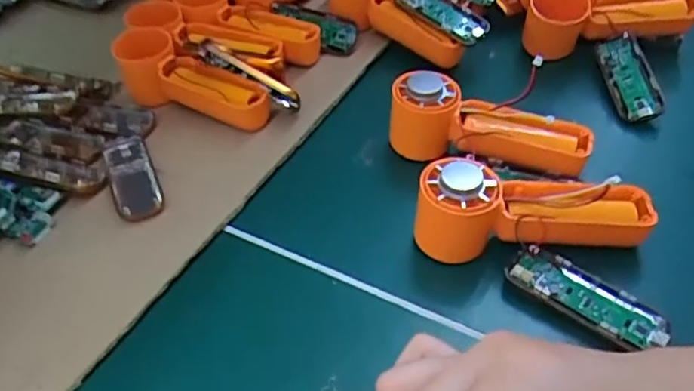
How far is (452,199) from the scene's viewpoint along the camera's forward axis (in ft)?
1.051

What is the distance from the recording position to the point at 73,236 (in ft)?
1.234

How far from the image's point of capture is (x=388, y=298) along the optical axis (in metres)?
0.332

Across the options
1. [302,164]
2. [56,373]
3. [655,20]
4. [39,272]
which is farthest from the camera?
[655,20]

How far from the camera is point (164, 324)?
0.326 metres

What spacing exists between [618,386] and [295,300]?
0.602ft

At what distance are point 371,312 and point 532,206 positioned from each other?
10.6 centimetres

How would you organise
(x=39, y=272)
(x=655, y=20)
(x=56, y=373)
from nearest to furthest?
1. (x=56, y=373)
2. (x=39, y=272)
3. (x=655, y=20)

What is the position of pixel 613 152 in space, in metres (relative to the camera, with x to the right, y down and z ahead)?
(0.187, -0.030, 0.420)

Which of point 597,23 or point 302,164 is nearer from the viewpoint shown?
point 302,164

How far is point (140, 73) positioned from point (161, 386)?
23.4 centimetres

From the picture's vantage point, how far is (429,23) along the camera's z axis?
47.1cm

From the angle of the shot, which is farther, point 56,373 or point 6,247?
point 6,247

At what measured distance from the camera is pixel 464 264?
0.345 metres

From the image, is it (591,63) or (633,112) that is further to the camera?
(591,63)

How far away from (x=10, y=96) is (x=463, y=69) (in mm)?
356

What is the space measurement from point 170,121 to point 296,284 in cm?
17.5

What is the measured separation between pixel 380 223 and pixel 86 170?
204 mm

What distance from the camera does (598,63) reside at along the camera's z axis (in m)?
0.458

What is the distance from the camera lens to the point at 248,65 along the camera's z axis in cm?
42.8

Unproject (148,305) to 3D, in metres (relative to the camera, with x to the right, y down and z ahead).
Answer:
(-0.109, 0.061, 0.332)

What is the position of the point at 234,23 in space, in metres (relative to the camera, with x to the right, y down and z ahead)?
(-0.090, -0.138, 0.484)

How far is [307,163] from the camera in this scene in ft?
1.350
